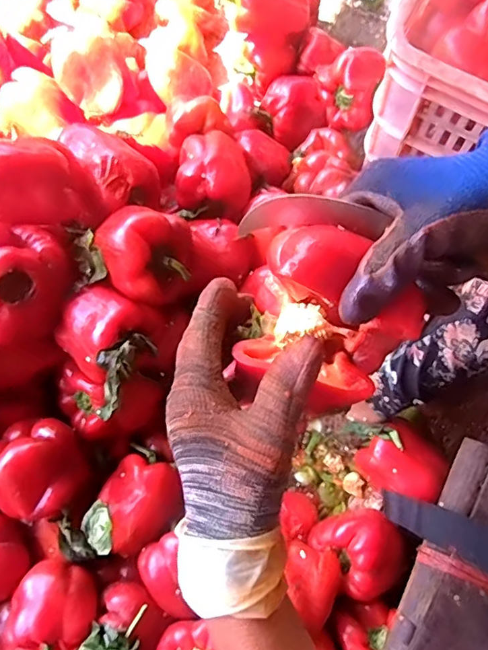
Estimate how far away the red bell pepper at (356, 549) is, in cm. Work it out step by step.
Opposite edges: (328, 517), (384, 594)
Physical size ≈ 10.7 cm
Apparent size = √((384 - 328)² + (594 - 517)²) = 95 px
Focal length ≈ 490 px
Distance from the camera = focal length · physical size / apparent size = 490 · 10.7 / 95 = 55.2 cm
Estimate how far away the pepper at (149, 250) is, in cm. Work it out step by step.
Opposite edges: (143, 206), (143, 303)
Physical size ≈ 9.7 cm
Apparent size = 303 - 206 = 97 px
Distance from the camera = focal length · physical size / apparent size = 490 · 9.7 / 97 = 49.0 cm
